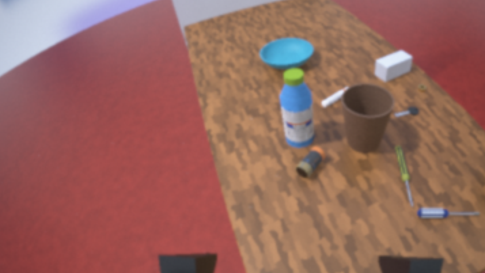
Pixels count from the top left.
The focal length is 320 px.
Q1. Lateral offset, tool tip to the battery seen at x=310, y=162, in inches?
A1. right: 1.3 inches

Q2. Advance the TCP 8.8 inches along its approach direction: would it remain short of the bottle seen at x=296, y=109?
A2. yes

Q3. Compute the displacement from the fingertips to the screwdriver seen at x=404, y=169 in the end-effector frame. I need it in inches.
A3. right: 7.3 inches, up: 0.3 inches, forward: 12.7 inches

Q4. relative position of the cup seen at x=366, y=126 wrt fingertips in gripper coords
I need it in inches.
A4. right: 4.6 inches, up: 2.9 inches, forward: 12.4 inches

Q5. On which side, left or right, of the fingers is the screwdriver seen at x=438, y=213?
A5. right

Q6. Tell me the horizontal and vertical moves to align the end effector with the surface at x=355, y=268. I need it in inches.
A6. right: 3.5 inches, down: 4.6 inches

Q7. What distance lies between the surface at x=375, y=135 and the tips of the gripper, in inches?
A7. approximately 14.4 inches

